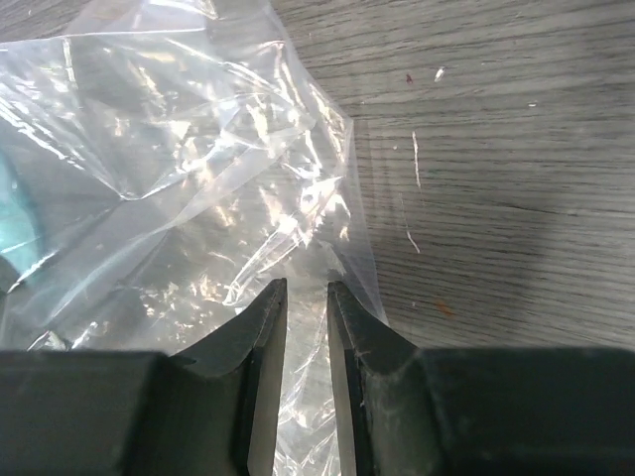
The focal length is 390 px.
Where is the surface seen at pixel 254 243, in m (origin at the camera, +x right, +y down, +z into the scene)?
(-0.024, 0.000, 0.166)

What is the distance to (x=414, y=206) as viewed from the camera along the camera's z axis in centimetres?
12.5

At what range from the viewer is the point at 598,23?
0.09m

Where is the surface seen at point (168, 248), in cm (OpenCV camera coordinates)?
(-7.3, 0.3, 19.7)

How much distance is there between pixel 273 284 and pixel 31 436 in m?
0.11

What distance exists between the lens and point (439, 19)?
0.350ft

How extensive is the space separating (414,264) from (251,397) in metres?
0.08

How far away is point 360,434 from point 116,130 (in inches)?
7.65

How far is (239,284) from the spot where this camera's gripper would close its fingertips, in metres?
0.04

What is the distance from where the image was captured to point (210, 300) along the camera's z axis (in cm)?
19.0

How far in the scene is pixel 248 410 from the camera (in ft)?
0.23

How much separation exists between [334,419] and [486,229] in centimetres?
10.3

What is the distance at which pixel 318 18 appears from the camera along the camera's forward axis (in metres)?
0.13

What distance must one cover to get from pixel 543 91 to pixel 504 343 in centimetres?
7.3

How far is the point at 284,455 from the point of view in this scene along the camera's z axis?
183 mm

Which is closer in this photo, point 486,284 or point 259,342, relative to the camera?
point 259,342

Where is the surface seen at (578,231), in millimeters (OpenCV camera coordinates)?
(70, -3, 101)

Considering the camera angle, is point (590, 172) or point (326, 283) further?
point (326, 283)

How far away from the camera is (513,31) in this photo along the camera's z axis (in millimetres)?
98

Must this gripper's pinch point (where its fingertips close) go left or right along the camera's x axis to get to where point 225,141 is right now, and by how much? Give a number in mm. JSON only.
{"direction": "left", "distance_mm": 34}

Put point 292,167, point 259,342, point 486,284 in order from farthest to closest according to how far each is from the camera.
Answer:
point 292,167, point 486,284, point 259,342

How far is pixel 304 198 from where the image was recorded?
0.15 metres

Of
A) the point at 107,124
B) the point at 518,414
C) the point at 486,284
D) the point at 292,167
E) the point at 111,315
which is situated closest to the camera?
the point at 518,414

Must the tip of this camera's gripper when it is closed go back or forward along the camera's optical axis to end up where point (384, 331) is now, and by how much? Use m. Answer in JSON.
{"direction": "back", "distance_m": 0.056}

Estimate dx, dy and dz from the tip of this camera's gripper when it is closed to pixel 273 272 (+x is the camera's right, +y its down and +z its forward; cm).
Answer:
(-1.4, -0.5, 1.4)

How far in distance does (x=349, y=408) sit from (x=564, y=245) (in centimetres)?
7.3

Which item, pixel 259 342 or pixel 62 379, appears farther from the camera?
pixel 259 342
